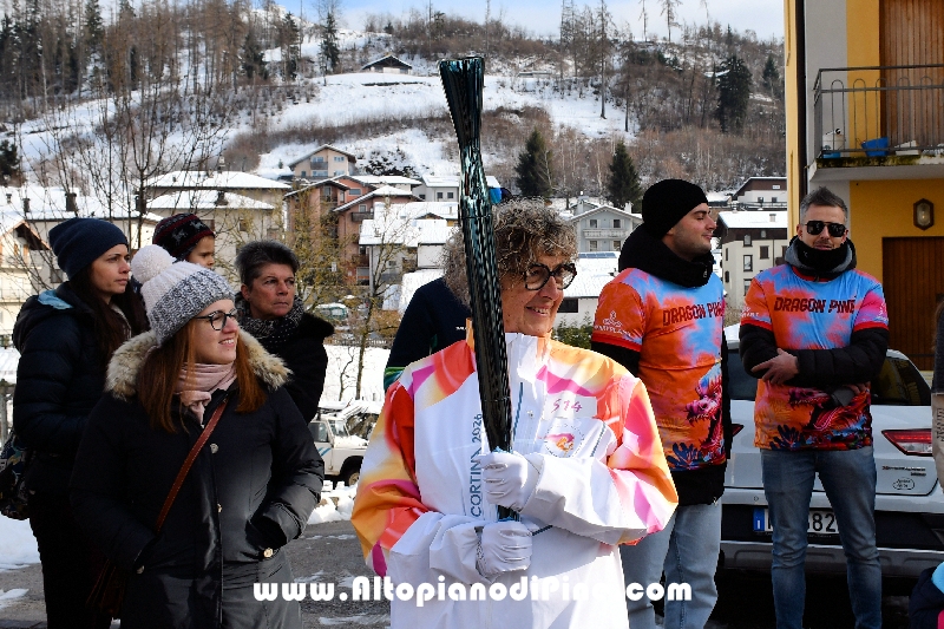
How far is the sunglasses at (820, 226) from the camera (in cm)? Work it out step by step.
Endpoints: (805, 226), (846, 230)
Physical span: about 14.9 cm
Apparent span = sqrt((846 - 805)^2 + (230 - 226)^2) = 41 px
Focal length: about 790 px
Distance from the camera = focal length * physical span / apparent span = 790 * 14.9 / 41 = 287.1 cm
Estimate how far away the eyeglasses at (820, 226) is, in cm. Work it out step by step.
Endpoints: (805, 226), (846, 230)
Physical span: about 14.9 cm
Apparent span = sqrt((846 - 805)^2 + (230 - 226)^2) = 41 px
Distance from the camera = focal length * physical span / apparent span = 790 * 14.9 / 41 = 287.1 cm
